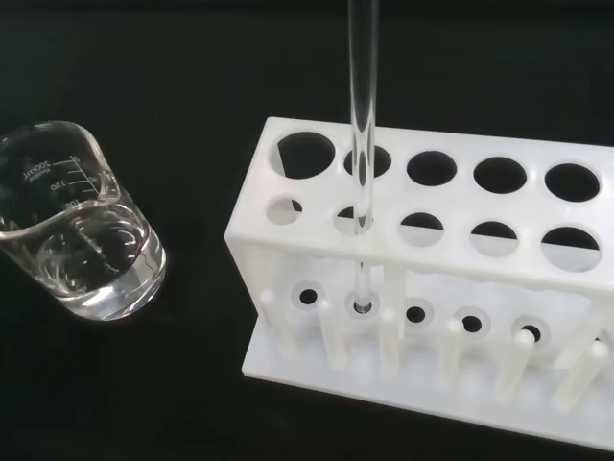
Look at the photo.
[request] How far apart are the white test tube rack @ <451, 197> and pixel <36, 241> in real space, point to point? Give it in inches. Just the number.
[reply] 7
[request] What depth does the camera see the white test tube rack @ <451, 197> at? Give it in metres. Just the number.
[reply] 0.25
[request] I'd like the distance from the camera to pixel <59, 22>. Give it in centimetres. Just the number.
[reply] 50
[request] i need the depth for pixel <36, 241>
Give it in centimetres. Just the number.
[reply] 26
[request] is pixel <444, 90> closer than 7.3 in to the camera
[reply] no
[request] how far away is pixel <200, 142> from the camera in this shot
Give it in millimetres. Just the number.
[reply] 405
